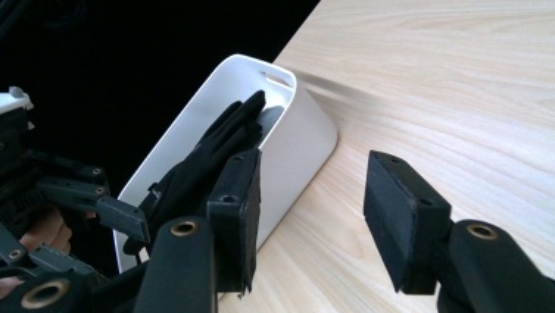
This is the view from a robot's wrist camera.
Prompt: How much farther from the camera is the surface at (364, 96) than the bin at (302, 131)?
Response: 6.0 centimetres

Prompt: Assess if the surface at (50, 250) is at a larger distance from the camera than the surface at (289, 282). True or false?
Response: False

Prompt: In this picture, how far from the camera is the surface at (461, 141)?
Response: 27.2 centimetres

Prompt: Compute the depth difference, the surface at (327, 281) minus the surface at (89, 266).
Response: 11.3 centimetres

Prompt: Would you say the surface at (36, 263) lies more than 8.6 centimetres from where the camera is? True or false?
Response: True

